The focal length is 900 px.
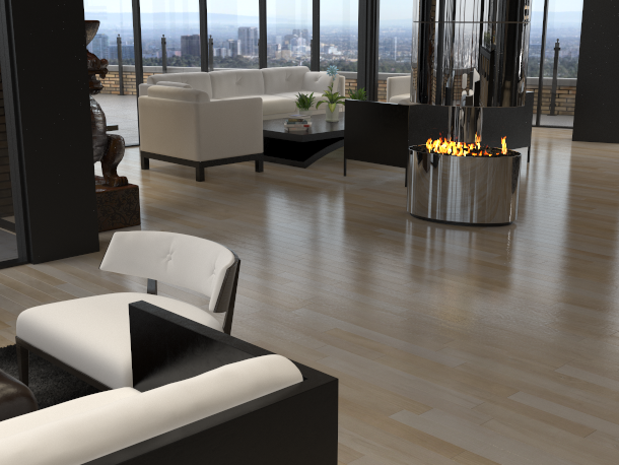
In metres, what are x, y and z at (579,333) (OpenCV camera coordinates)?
(1.36, 0.51, 4.52)

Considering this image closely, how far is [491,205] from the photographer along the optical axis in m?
6.70

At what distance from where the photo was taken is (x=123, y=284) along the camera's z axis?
17.4 ft

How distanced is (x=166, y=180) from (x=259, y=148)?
3.28 feet

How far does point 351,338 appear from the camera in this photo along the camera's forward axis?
444 centimetres

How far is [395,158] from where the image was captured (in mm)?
8349

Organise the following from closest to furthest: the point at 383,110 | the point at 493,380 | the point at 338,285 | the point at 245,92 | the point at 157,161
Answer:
the point at 493,380 < the point at 338,285 < the point at 383,110 < the point at 157,161 < the point at 245,92

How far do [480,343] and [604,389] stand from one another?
2.28 ft

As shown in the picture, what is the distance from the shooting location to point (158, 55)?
1093 centimetres

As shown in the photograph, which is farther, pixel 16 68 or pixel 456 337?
pixel 16 68

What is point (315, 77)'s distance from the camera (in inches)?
471

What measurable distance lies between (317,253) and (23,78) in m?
2.16

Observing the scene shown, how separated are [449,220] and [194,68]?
5.53 meters

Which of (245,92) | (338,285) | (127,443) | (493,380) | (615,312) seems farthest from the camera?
(245,92)

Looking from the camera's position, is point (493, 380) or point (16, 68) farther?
point (16, 68)

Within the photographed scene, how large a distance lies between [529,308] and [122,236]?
2.33 meters

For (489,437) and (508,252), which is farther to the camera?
(508,252)

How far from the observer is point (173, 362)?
2470mm

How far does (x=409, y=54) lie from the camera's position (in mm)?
13231

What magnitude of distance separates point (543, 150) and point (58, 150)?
21.2 feet

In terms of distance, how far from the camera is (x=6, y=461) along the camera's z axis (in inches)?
62.3

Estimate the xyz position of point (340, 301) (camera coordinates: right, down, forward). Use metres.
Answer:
(0.17, 0.39, 5.02)

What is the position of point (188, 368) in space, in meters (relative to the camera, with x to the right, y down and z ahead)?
(-0.33, 0.37, 2.42)
